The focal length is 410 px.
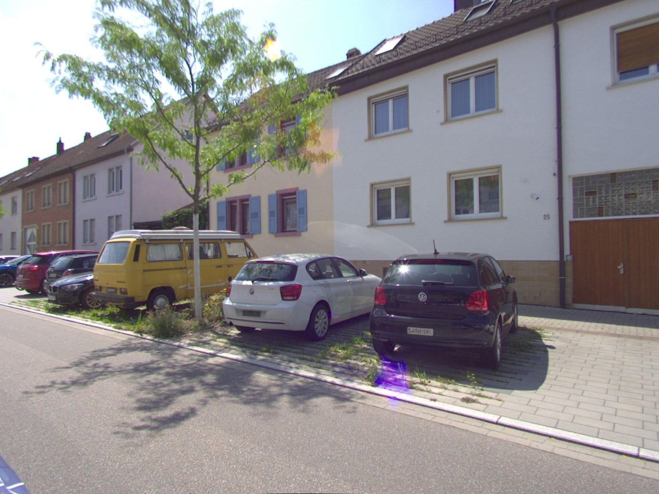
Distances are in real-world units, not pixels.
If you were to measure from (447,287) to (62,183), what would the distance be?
32185mm

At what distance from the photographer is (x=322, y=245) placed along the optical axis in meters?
15.0

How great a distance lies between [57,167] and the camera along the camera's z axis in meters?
30.9

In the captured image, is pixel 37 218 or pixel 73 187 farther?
pixel 37 218

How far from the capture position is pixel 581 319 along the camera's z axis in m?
8.72

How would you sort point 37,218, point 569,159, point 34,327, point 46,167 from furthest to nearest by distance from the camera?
point 46,167 → point 37,218 → point 569,159 → point 34,327

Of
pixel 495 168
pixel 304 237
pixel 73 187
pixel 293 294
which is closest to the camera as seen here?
pixel 293 294

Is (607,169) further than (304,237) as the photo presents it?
No

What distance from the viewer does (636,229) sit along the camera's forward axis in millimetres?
9633

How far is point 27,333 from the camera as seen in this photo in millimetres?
7642

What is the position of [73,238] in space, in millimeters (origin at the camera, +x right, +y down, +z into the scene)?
(-17813, -546, 27672)

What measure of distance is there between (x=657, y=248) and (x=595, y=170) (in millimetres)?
2093

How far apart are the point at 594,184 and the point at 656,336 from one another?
417cm

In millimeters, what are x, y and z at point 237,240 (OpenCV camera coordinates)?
(-2658, -185, 11657)

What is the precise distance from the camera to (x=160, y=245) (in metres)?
9.73

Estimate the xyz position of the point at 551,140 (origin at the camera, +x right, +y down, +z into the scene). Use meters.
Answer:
(5.53, -2.59, 10.59)

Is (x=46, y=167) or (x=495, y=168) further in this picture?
(x=46, y=167)

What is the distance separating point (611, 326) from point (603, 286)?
8.02 ft

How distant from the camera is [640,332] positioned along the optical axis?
7.31 m

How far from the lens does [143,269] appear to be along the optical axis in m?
9.21

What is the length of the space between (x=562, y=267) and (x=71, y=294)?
1241 centimetres

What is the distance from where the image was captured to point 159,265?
9548mm

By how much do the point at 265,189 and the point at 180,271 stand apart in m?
7.38
